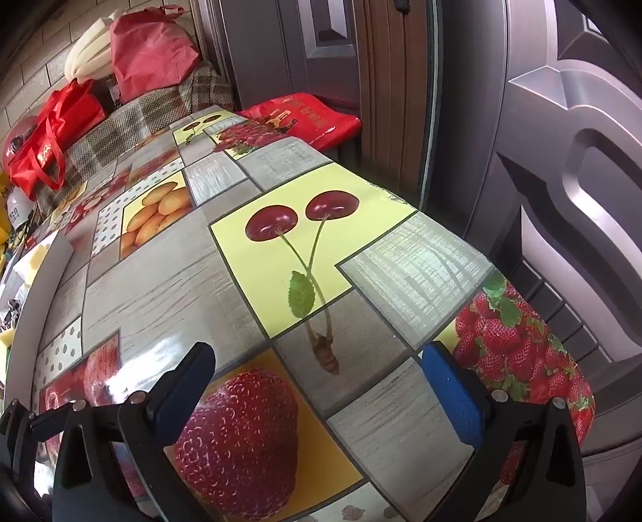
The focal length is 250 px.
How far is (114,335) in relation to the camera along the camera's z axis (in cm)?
13.3

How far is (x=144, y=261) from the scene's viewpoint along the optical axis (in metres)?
0.18

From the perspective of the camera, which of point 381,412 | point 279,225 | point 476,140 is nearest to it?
point 381,412

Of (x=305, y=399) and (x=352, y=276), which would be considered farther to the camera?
(x=352, y=276)

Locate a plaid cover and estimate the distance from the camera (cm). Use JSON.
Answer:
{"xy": [133, 117], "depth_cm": 44.4}

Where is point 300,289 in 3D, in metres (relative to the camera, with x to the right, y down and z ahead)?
(-0.010, 0.010, 0.139)

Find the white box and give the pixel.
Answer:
[43,273]

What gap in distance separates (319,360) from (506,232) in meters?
0.40

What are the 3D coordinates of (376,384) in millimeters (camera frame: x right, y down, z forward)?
(27, 51, 103)

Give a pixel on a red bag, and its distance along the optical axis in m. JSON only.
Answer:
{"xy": [304, 117], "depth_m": 0.549}

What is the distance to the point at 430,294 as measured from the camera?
12.3 cm

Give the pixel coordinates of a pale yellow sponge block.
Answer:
(34, 252)

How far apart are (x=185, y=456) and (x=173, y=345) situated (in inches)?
2.61

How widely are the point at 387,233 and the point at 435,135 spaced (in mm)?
207

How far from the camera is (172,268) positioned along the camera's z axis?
16.6cm

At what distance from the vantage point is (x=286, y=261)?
0.15 metres

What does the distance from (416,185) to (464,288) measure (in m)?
0.24

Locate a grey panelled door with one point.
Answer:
[569,169]

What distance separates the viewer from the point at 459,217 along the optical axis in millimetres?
401

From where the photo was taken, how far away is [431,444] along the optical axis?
0.08m

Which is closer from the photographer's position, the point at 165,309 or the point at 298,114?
the point at 165,309

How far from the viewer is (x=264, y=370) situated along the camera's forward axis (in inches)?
4.49
